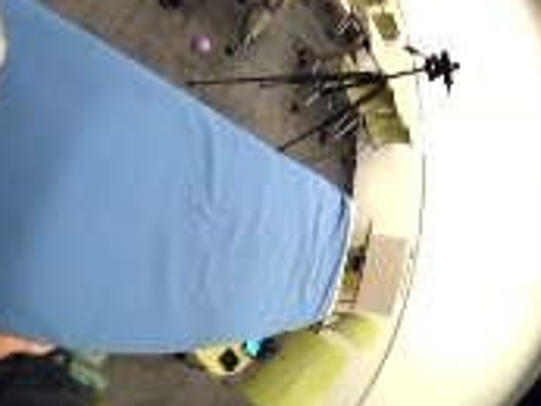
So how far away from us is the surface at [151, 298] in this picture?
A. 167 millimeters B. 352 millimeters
B.

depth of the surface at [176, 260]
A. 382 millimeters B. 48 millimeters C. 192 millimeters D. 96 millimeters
A.

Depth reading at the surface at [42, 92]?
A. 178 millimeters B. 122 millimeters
A.

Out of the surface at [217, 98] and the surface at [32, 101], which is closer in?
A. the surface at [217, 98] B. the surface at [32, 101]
B.

